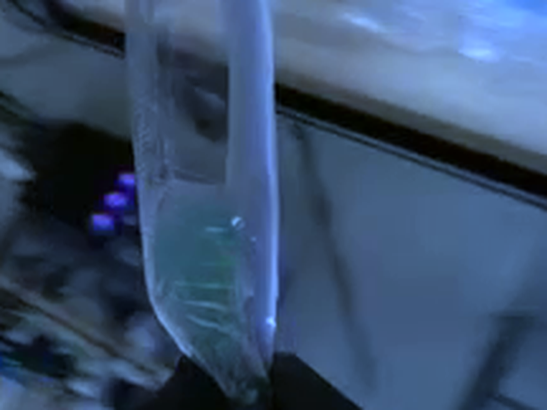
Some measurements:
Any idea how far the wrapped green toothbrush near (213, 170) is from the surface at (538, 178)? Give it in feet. 1.8 feet
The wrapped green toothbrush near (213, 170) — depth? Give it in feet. 0.3 feet
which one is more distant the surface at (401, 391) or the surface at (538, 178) The surface at (401, 391)
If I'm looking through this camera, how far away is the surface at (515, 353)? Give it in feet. 10.5 feet
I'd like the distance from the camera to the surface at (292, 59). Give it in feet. 2.1 feet
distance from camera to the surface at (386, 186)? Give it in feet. 9.3 feet
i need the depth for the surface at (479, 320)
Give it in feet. 10.9 feet
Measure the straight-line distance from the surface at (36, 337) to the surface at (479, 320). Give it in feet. 6.8 feet
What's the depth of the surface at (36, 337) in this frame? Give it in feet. 12.9 feet
